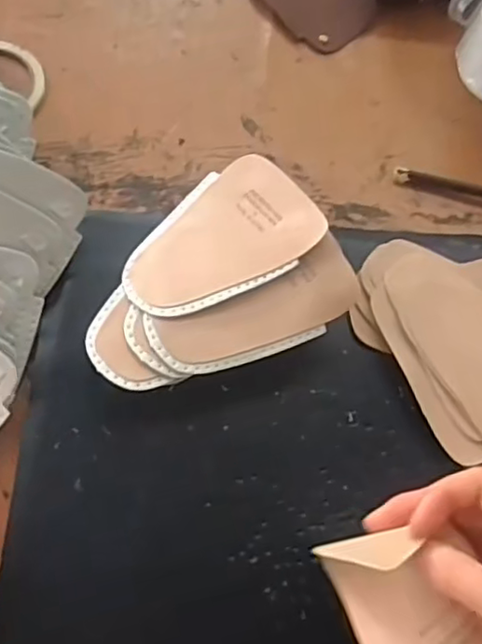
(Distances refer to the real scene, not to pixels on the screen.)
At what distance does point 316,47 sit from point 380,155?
124 mm

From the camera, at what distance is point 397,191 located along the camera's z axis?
0.512 m

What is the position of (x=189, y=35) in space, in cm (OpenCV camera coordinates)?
(-4.6, -25.5, 55.4)

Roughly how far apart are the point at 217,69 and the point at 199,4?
0.267 feet

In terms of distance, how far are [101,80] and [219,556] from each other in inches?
15.11

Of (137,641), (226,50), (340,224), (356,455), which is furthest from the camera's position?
(226,50)

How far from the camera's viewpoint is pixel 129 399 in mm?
399

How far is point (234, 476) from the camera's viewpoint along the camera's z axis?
15.47 inches

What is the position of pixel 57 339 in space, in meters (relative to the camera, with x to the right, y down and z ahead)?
(-0.121, 0.011, 0.415)

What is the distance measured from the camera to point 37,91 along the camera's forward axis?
50.6 centimetres

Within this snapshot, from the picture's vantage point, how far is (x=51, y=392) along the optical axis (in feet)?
1.305

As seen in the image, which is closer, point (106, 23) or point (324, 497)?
point (324, 497)

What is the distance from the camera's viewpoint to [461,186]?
0.515 m

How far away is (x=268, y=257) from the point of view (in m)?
0.402

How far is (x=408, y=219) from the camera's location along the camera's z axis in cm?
50.1

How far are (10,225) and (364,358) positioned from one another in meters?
0.247

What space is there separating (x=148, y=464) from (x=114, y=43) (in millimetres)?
367

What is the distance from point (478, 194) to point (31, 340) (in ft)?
1.181

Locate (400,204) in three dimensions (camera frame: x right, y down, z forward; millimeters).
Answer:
(125, -92, 506)

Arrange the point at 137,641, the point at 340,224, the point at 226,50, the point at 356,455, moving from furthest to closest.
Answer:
1. the point at 226,50
2. the point at 340,224
3. the point at 356,455
4. the point at 137,641

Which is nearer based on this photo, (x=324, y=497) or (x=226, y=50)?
(x=324, y=497)

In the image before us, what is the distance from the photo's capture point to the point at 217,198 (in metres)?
0.425
